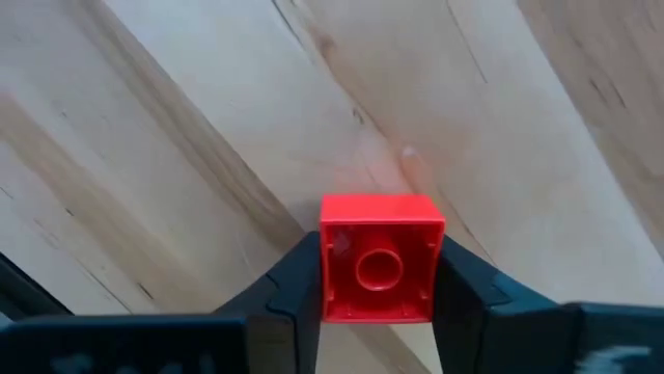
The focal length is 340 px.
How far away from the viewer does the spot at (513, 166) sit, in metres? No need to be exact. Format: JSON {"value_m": 0.10}
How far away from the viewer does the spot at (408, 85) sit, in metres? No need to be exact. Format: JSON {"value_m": 0.09}
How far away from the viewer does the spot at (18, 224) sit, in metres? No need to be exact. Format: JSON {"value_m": 0.12}
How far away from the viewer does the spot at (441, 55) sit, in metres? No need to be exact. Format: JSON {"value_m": 0.09}
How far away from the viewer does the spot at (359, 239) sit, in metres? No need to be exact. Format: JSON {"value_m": 0.09}
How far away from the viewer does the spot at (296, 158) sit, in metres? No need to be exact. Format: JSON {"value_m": 0.10}
